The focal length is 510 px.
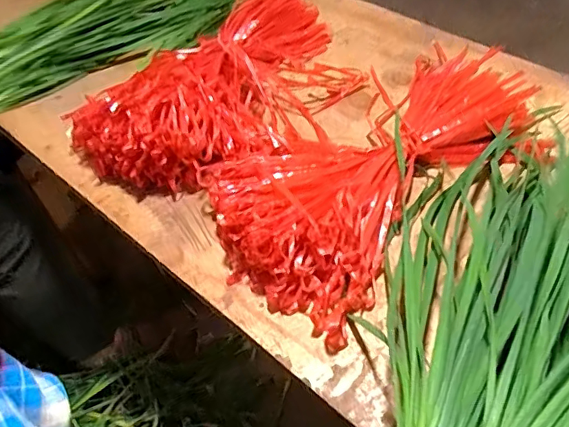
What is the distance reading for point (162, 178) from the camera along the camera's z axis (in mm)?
506

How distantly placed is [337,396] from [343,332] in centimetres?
4.9

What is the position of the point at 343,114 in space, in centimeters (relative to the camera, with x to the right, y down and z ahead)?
(6.6, -11.0, 56.4)

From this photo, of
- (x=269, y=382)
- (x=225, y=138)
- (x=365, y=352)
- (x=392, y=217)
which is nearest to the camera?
(x=365, y=352)

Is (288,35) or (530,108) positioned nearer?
(530,108)

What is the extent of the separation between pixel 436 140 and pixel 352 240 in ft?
0.485

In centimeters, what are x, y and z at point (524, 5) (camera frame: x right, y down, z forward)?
(87.3, -75.5, 180.7)

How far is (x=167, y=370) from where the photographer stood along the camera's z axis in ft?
3.202

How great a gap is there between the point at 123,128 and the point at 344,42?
12.81 inches

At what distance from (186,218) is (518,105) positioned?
351 mm

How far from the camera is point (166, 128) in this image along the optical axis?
0.488 m

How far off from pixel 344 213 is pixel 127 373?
0.702 metres

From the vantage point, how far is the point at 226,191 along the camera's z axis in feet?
1.432

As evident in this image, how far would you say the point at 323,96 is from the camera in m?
0.588

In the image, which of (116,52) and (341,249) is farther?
(116,52)

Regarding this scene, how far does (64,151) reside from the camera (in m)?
0.568

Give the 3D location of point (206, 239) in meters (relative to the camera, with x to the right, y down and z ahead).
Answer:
(-0.072, 0.024, 0.474)

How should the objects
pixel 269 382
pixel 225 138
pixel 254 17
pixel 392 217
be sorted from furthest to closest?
pixel 269 382 > pixel 254 17 > pixel 225 138 > pixel 392 217

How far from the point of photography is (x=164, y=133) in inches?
19.20

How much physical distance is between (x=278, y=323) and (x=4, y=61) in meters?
0.498

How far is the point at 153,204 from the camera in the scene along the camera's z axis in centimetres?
51.2

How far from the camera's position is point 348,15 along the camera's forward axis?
0.689 meters
